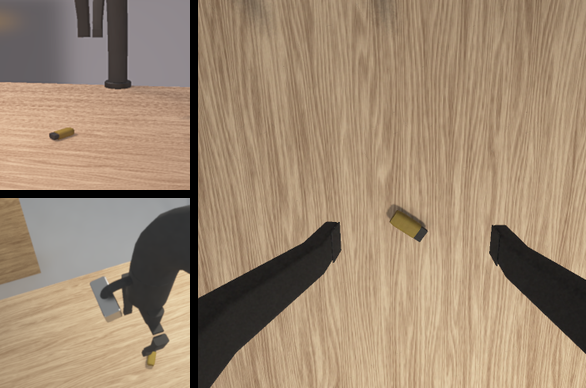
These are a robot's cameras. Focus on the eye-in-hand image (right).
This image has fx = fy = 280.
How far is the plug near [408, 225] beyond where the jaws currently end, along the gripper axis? 16.3 centimeters
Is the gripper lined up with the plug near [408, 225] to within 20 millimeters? no
